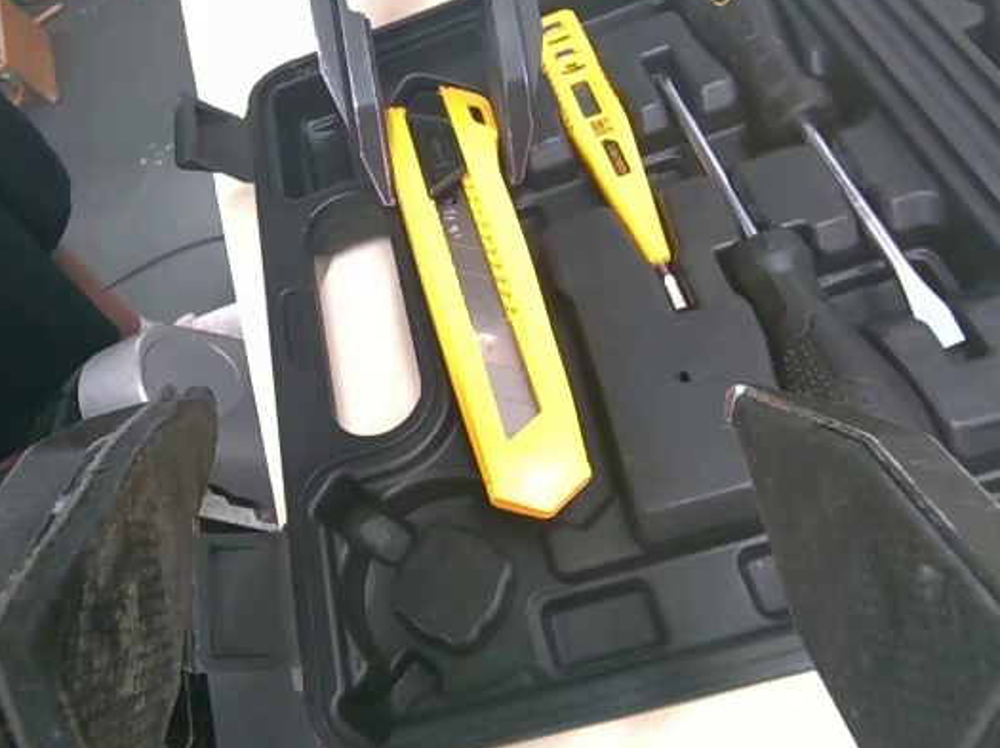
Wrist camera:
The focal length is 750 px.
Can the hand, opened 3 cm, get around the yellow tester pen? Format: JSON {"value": true}
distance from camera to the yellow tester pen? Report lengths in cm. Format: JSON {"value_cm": 23.4}
